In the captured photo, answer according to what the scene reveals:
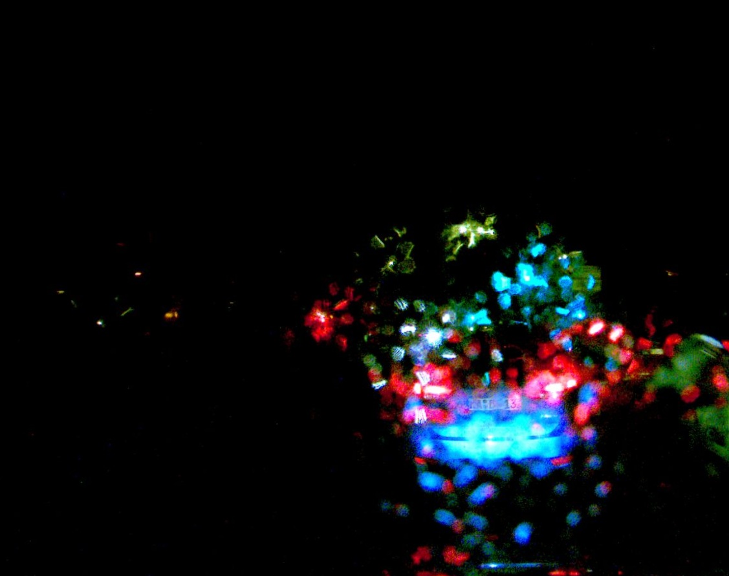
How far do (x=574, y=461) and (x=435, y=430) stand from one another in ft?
4.00

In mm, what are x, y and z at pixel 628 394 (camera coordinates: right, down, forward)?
(6209, 2472, 13879)

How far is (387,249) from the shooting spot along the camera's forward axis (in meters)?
14.3

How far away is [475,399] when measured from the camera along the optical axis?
527 cm

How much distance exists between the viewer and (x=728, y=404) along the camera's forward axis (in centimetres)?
515

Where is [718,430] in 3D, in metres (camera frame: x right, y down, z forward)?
(3.42, 1.36, 5.47)

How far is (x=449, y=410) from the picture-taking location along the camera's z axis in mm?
5331

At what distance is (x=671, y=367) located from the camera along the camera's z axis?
541 inches

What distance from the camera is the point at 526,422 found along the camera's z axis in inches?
202

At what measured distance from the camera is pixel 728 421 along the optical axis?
5.13 m

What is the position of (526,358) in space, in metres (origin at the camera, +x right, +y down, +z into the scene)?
(1.38, 0.58, 5.23)

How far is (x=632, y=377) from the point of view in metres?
14.0

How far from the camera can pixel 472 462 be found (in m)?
5.16

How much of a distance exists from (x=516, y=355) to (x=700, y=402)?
101 inches

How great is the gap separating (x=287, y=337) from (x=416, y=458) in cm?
2696
